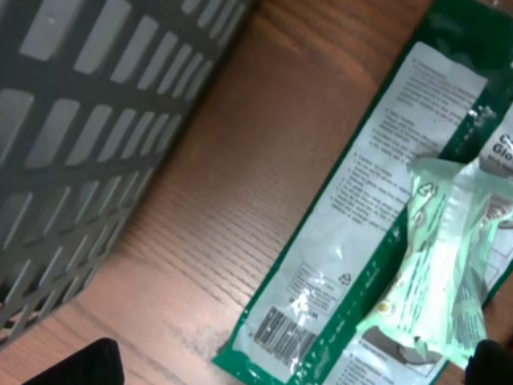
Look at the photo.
The approach depth from the fingertips to the green packet at 503,94 is about 7.7 inches.
To line the gripper up with the pale green pouch at 426,313, it needs to move 3.1 inches right.
In the pointing direction, the distance still to close between the jaws and the pale green pouch at 426,313 is 4.9 inches.
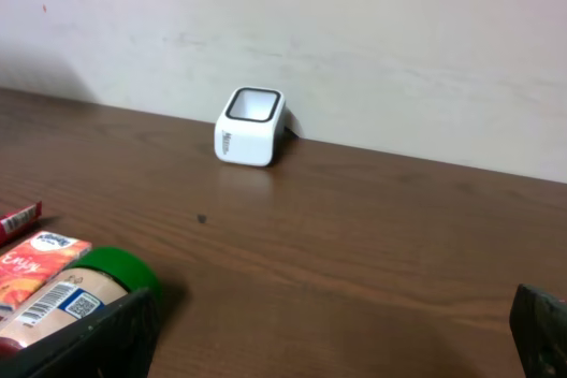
The approach depth from the fingertips to the barcode at 60,291 is about 3.8 inches.
To line the gripper up with the orange box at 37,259, it needs to move 9.6 inches left.
In the pointing direction, the distance still to close between the jaws and the orange box is 6.4 inches.
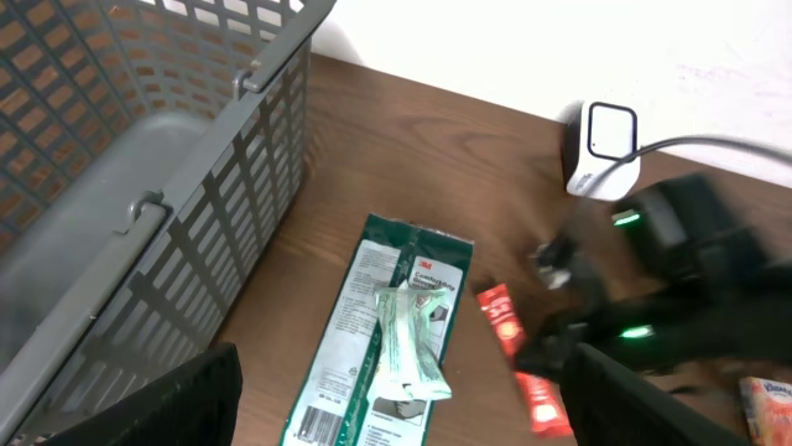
The approach depth from the fingertips to the green pack is about 14.2 inches.
To line the gripper up with the green pack, it needs to move 0.5 inches right.
In the pointing direction, the distance still to close between the jaws and the red packet at 548,416 is 8.2 inches.
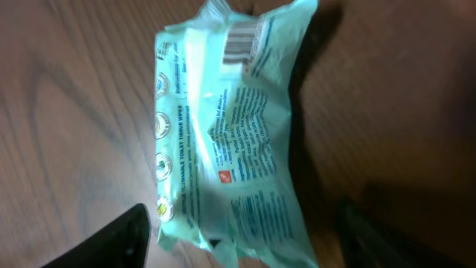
To line the gripper up with the pale green wipes pack, it needs to move 0.1 inches left.
